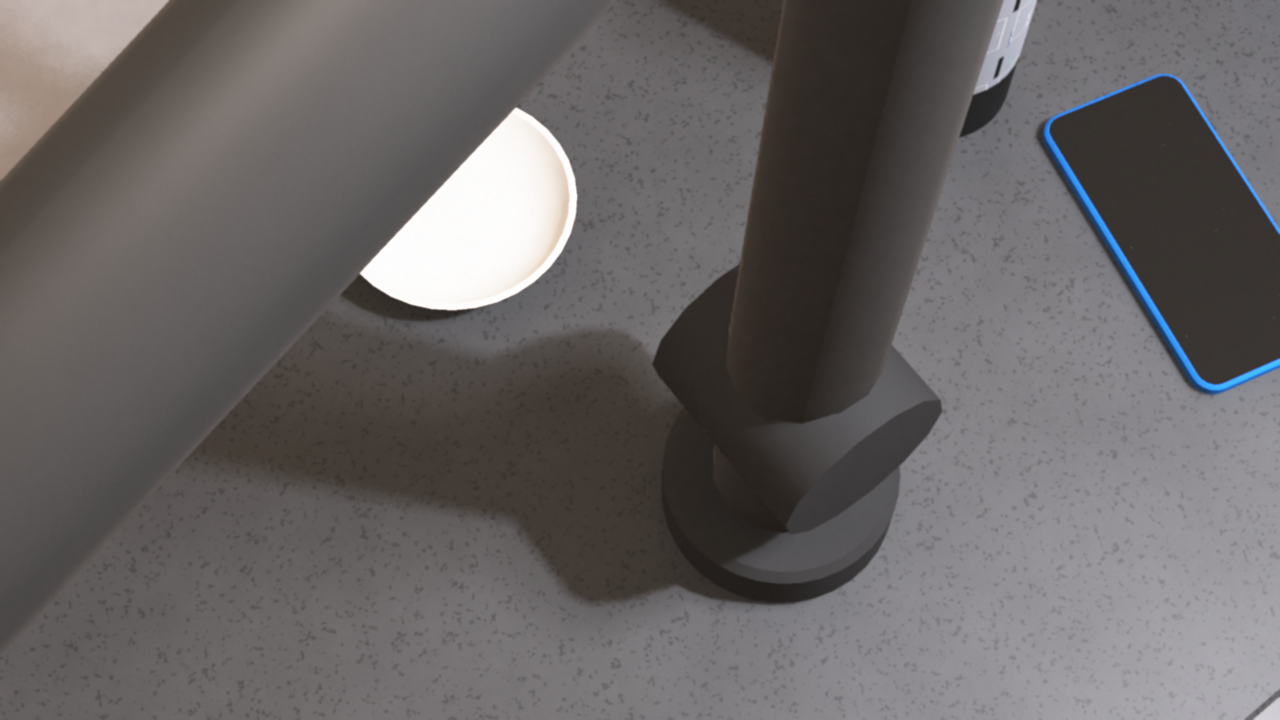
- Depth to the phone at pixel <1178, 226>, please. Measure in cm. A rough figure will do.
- 101 cm
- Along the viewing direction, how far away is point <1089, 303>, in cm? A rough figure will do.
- 100 cm
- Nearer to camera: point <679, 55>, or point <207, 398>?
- point <207, 398>
